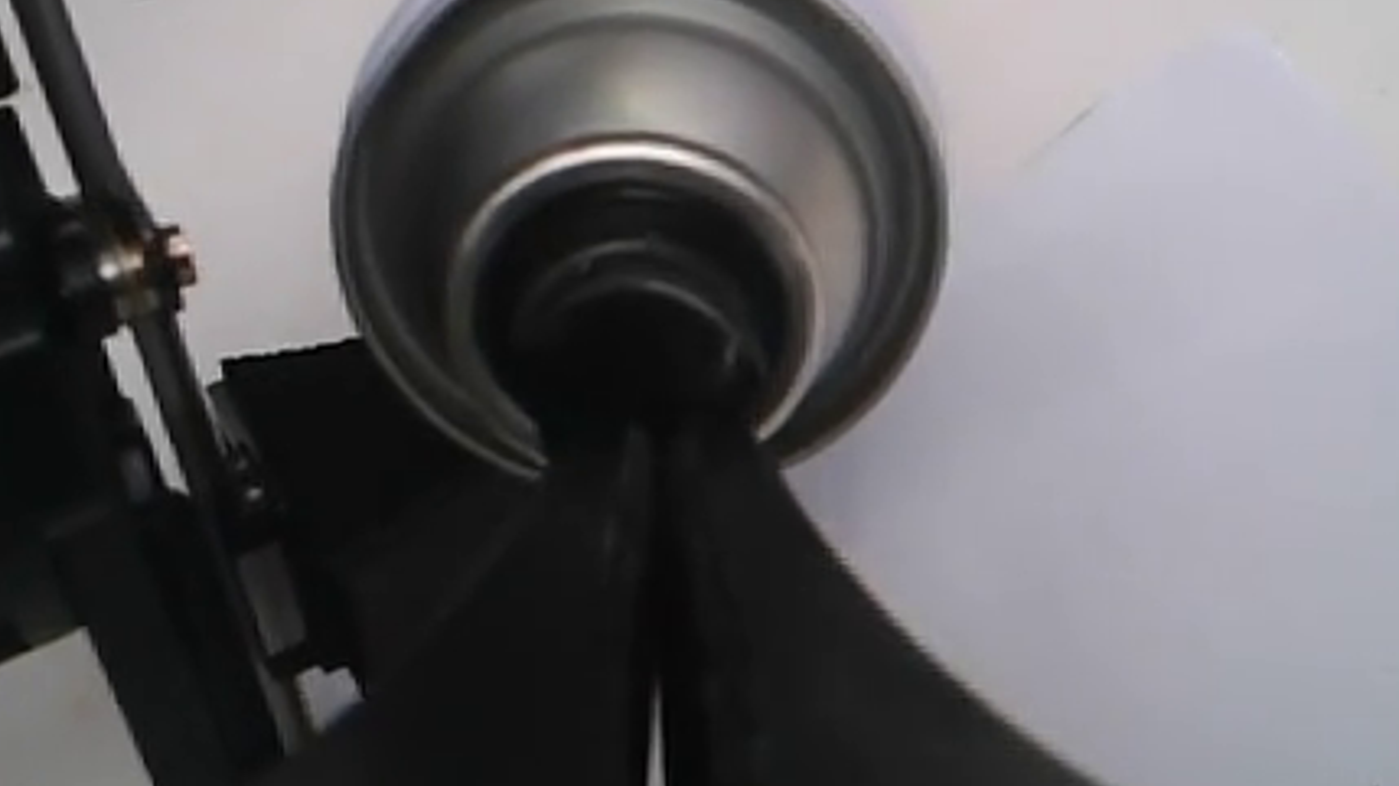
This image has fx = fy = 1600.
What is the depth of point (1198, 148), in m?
0.279
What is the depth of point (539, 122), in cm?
13.9
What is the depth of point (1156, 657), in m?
0.236
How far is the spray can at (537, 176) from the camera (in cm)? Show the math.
True size ≈ 5.6 cm
Edges: (337, 253), (901, 38)
Size in the image = √((901 - 337)² + (253 - 38)²) = 604 px
Depth = focal length × true size / size in the image = 1600 × 5.6 / 604 = 14.8 cm
